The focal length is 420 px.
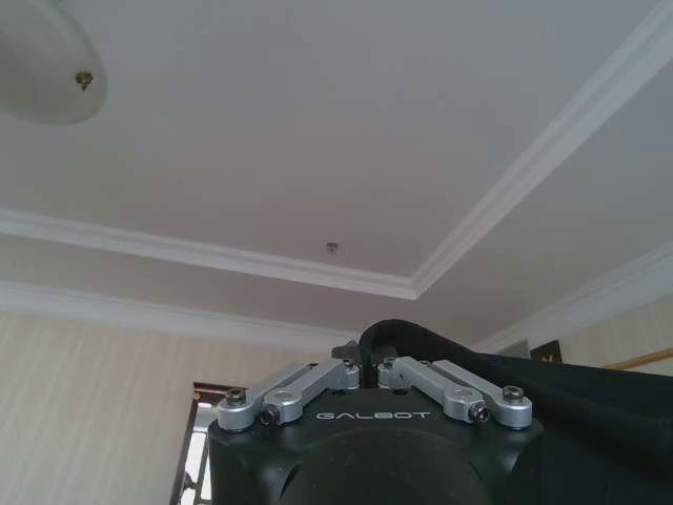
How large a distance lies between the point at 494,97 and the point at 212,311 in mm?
2532

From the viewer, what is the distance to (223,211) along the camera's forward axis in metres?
2.193

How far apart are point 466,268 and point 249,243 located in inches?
51.03

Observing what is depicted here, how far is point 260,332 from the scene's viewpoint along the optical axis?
10.997 feet

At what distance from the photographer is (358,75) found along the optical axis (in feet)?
4.802

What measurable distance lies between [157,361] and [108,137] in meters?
1.846

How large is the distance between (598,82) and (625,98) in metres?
0.106

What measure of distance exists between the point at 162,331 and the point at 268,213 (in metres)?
1.573

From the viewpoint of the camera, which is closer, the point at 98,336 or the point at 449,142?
the point at 449,142

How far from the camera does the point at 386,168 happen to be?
1.871 meters

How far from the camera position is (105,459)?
2.684 meters

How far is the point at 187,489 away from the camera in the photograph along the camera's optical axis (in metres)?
2.731

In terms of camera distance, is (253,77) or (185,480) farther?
(185,480)

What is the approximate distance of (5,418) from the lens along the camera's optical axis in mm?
2727

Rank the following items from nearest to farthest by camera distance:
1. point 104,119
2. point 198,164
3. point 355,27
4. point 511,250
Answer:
point 355,27 → point 104,119 → point 198,164 → point 511,250

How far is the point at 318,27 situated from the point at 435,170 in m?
0.822

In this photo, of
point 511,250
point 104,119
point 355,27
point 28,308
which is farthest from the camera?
point 28,308

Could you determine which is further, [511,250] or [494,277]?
[494,277]

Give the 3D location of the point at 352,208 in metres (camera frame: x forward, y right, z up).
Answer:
(2.144, 0.070, 0.256)

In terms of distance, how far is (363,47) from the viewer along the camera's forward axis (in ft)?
4.501

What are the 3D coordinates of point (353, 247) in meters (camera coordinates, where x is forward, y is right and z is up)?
(2.498, 0.088, 0.064)

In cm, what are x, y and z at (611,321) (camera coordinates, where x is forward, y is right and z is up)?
(237.5, 156.9, -36.3)

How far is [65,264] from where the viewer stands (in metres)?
2.623
